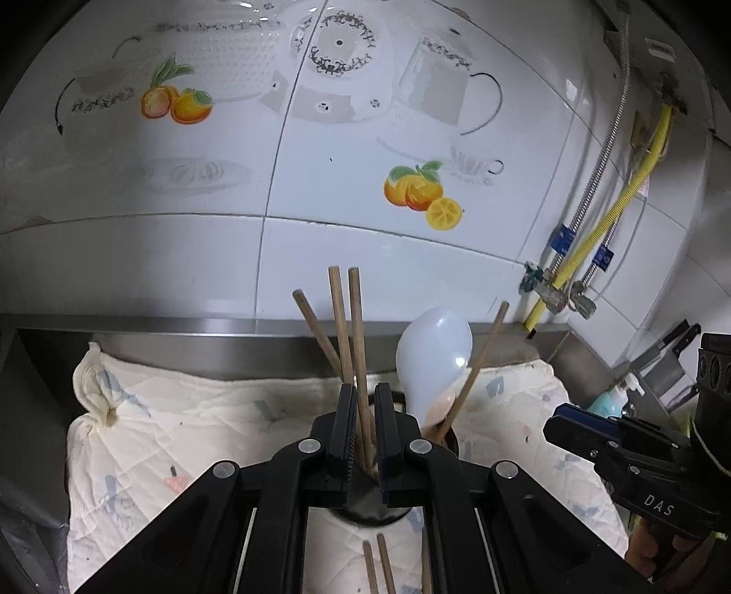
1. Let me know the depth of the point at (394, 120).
around 20 cm
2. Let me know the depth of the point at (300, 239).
around 24 cm
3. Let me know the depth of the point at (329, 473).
around 8 cm
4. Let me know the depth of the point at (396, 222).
around 27 cm
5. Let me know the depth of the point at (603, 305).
around 46 cm
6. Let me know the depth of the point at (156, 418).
around 24 cm
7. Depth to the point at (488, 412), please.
around 41 cm
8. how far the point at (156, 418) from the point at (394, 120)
around 39 cm
